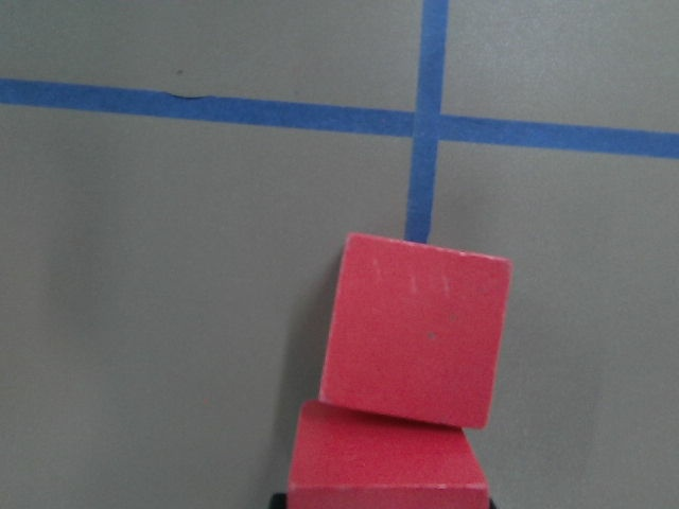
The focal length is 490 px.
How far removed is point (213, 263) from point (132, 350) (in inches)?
1.87

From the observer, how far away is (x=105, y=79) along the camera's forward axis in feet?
0.64

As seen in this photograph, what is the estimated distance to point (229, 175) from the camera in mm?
195

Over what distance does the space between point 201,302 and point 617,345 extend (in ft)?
0.54

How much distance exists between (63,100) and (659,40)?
238 mm

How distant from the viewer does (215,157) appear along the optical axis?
195 mm

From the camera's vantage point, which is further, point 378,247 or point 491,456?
point 491,456

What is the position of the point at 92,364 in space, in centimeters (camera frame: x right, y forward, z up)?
(-9.8, 19.5, -4.4)

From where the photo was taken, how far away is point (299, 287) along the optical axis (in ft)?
0.64

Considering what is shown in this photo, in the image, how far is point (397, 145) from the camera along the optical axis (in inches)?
7.61

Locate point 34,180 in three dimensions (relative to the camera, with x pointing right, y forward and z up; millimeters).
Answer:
(-123, 196, 29)

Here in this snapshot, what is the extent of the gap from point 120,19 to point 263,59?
0.06m

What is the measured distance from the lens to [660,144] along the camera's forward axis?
0.19 metres

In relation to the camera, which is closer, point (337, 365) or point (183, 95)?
point (337, 365)

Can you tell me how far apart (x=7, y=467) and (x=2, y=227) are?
0.10 meters

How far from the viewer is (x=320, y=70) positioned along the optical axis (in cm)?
19.4

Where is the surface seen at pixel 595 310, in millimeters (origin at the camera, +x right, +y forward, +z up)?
(100, 191, -23)

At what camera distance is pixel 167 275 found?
195mm

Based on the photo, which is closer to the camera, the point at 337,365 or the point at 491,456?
the point at 337,365

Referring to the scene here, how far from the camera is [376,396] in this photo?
5.69 inches

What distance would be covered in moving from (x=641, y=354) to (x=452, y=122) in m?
0.12
